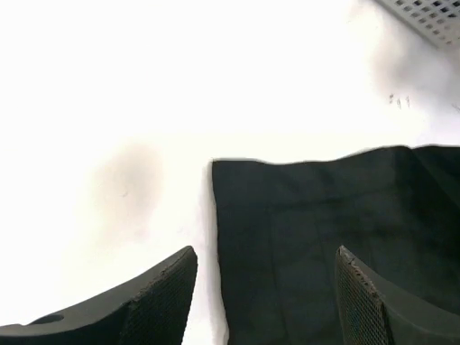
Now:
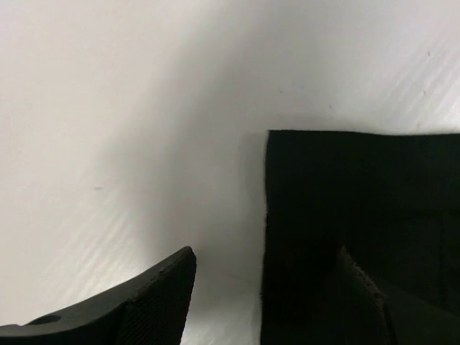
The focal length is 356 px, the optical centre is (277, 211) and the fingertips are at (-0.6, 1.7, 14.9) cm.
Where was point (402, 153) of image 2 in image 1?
[284, 173]
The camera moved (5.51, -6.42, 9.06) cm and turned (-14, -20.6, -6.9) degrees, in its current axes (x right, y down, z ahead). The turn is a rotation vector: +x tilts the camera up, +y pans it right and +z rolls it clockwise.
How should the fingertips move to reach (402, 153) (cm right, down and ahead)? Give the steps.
In image 1: (284, 173)
Lens distortion: small
With the camera's turn undone = (284, 173) rotated by (14, 20.6, 6.9) degrees = (435, 83)
Disparity in y = 83 - 153 = -70 px
Pixels from centre = 83 - 211 = -128 px
Depth = (focal length * move down - pixels from centre * move ahead) / disparity = (356 * (-6.42) - (-128) * 9.06) / (-70) = (-2285.52 - (-1159.68)) / (-70) = -1125.84 / (-70) = 16.1 cm
Right of the camera = (x - centre x) * depth / focal length = (402 - 277) * 16.1 / 356 = 5.7 cm
Down from the camera = (y - centre y) * depth / focal length = (153 - 211) * 16.1 / 356 = -2.6 cm
From the fingertips = (right, down, depth) - fingertips = (5.7, -2.6, 16.1) - (-0.6, 1.7, 14.9) = (6.3, -4.3, 1.2) cm
Would the fingertips close on that exact spot? no
